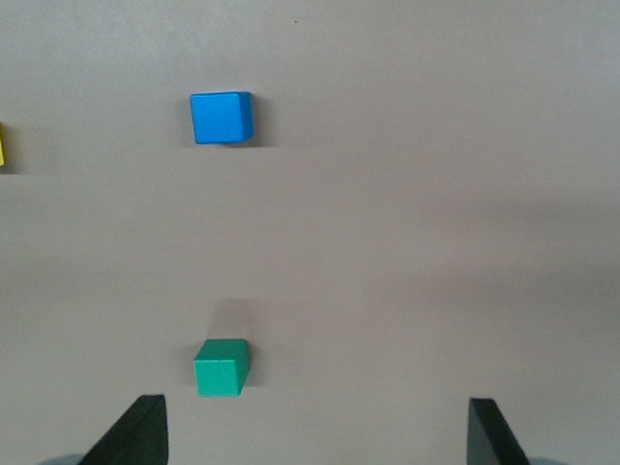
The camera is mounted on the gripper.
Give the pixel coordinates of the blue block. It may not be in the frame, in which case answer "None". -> (221, 117)
